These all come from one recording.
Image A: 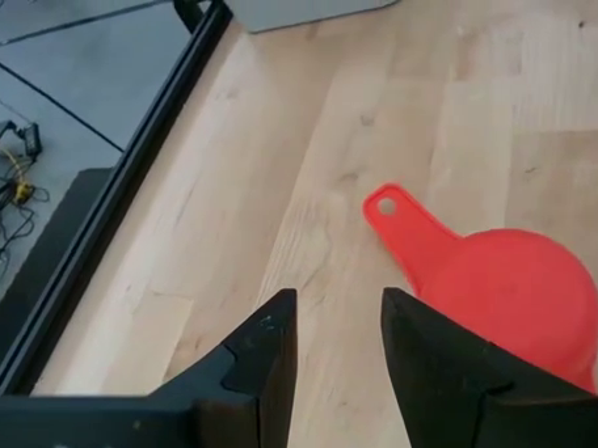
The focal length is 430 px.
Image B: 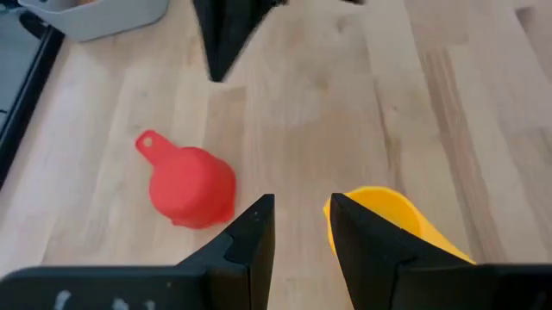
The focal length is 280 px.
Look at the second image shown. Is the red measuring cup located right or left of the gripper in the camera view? left
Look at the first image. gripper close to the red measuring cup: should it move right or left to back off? left
